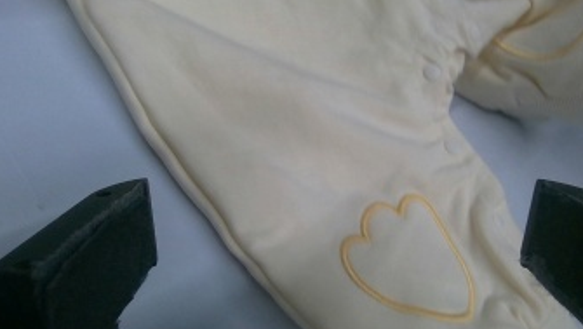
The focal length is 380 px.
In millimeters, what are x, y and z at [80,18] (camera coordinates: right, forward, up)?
(-88, 160, 61)

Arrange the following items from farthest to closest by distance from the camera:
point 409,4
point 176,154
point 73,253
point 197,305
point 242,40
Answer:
point 409,4 > point 242,40 > point 176,154 > point 197,305 > point 73,253

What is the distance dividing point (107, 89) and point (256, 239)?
8.5 cm

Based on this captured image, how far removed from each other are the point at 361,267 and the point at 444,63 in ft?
0.43

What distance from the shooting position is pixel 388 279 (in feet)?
0.47

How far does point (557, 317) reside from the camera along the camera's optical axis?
153 mm

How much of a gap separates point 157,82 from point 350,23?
0.11 meters

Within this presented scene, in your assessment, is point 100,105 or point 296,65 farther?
point 296,65

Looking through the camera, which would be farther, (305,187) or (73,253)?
(305,187)

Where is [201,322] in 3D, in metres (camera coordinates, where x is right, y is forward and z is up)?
(-0.029, 0.123, -0.051)

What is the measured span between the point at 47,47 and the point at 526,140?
0.935ft

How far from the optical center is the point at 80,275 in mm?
63

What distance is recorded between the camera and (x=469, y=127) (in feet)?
0.79

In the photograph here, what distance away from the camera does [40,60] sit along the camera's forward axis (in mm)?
149

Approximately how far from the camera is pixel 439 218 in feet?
0.56

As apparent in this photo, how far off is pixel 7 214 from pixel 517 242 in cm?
20.2

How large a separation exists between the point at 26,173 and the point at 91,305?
8.3 centimetres

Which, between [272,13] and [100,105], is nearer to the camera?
[100,105]

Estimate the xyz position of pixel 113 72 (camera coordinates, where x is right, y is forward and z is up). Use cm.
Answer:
(-7.1, 15.5, 3.7)

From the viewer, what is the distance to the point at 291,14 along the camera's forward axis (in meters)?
0.20

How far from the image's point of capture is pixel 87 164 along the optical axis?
13.6 centimetres

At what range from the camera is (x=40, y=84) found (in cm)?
14.4

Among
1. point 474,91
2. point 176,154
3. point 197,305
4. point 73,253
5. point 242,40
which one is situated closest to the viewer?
point 73,253
